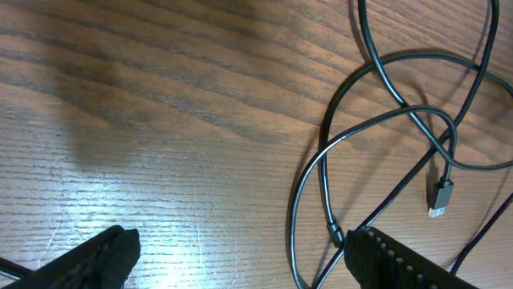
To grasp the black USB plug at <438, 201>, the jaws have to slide right.
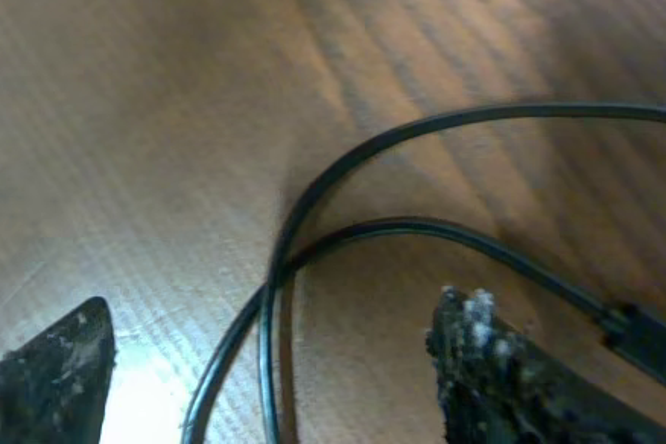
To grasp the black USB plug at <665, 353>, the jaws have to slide right.
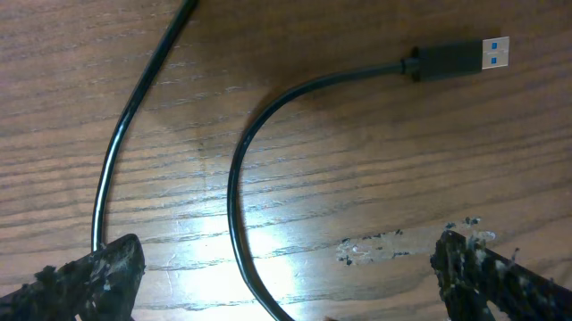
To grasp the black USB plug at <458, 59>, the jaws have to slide right.
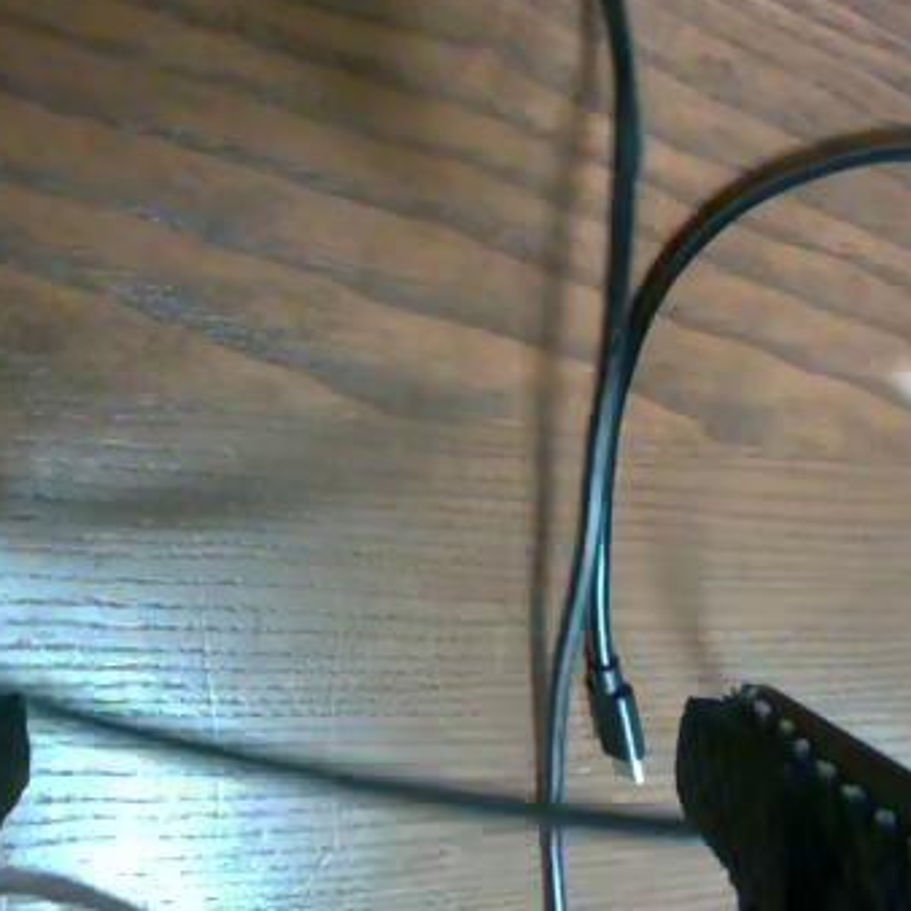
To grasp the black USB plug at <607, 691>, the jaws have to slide right.
